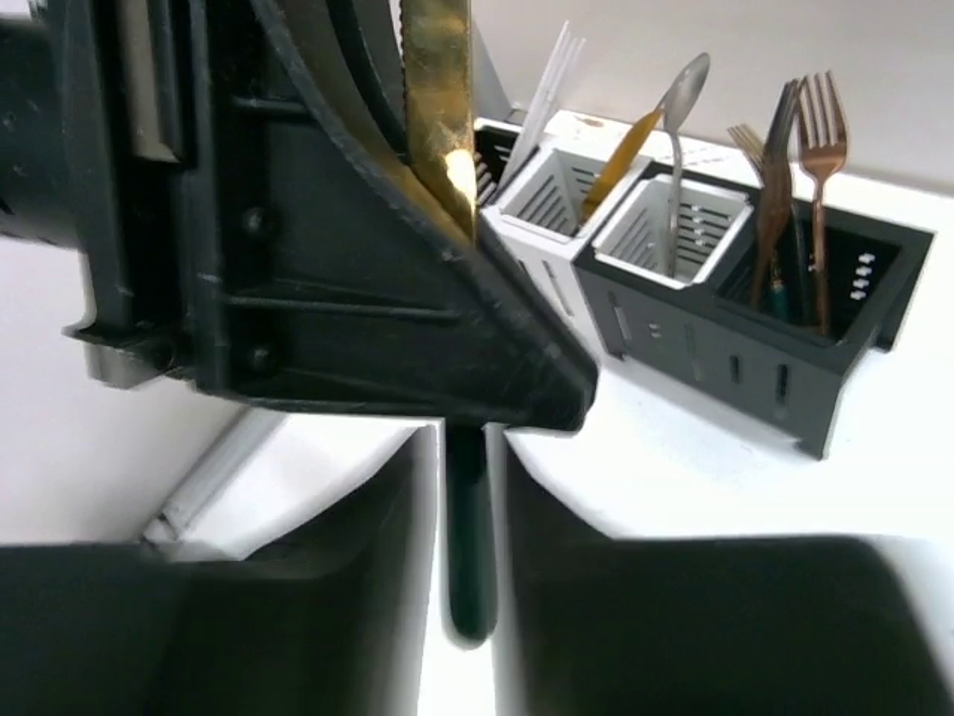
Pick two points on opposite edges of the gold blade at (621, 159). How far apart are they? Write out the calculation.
True size: about 10.3 cm
Edge pixels: (581, 223), (651, 112)
Size in pixels = sqrt((651 - 581)^2 + (223 - 112)^2) = 131 px
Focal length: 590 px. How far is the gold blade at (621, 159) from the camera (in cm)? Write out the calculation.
Depth = focal length * true size / size in pixels = 590 * 10.3 / 131 = 46.4 cm
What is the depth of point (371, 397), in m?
0.135
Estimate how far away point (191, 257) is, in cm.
12.5
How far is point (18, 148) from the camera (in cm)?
12.8
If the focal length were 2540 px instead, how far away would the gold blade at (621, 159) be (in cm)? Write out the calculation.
Depth = focal length * true size / size in pixels = 2540 * 10.3 / 131 = 199.7 cm
